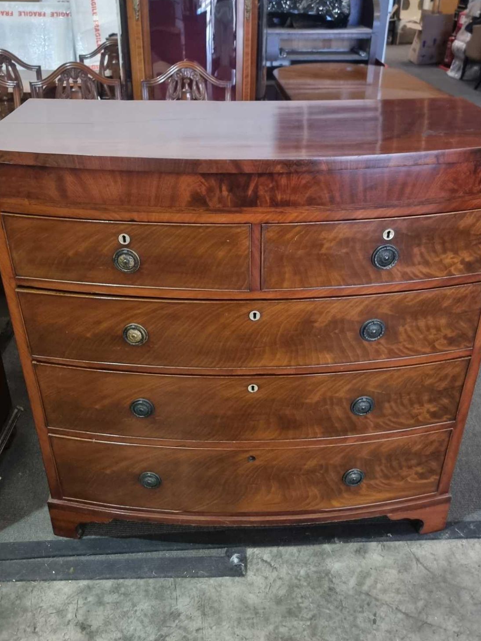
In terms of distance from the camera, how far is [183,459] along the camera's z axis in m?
1.63

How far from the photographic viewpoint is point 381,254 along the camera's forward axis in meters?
1.31

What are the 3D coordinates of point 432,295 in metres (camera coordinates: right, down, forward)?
(0.46, -0.06, 1.40)

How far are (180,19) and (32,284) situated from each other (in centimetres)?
234

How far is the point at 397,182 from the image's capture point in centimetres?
123

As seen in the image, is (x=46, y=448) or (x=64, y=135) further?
(x=46, y=448)

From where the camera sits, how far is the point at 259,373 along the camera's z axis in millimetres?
1473

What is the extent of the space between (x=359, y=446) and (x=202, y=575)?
617mm

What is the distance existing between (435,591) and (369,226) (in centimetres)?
112

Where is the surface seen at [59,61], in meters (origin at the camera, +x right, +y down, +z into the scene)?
(-1.67, -2.39, 5.31)

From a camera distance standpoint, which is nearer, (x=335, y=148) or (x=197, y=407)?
(x=335, y=148)

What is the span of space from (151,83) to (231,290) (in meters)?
1.97

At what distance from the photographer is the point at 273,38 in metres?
4.34

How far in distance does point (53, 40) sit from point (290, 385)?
4984 mm

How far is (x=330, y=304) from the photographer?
4.51 ft

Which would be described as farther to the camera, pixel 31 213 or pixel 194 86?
pixel 194 86

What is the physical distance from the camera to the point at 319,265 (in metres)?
1.32

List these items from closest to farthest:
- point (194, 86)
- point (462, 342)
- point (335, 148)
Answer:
point (335, 148) < point (462, 342) < point (194, 86)

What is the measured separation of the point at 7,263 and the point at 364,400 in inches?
37.0

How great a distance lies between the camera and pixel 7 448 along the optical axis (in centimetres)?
218

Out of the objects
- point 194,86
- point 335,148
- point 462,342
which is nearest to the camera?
point 335,148

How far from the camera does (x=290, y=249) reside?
50.8 inches

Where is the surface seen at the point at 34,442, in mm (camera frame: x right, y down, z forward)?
(-764, 453, 2220)
